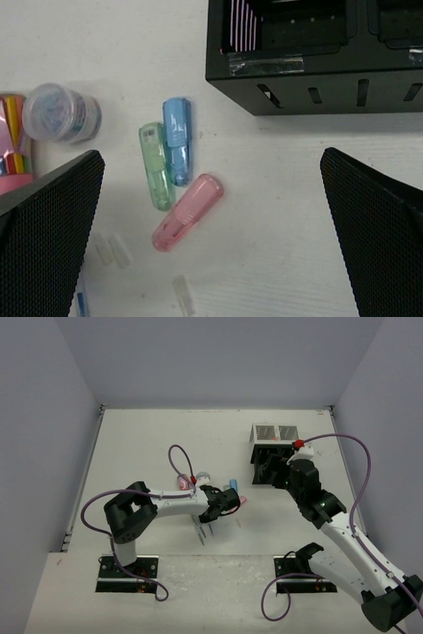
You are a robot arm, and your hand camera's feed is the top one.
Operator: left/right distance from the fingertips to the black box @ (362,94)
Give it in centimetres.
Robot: Right: 10.1 cm
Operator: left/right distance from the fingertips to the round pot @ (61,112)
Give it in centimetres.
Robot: Left: 15.0 cm
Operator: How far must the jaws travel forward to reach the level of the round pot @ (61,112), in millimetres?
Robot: Around 149 mm
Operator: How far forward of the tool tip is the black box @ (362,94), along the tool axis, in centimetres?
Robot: Around 8.7 cm
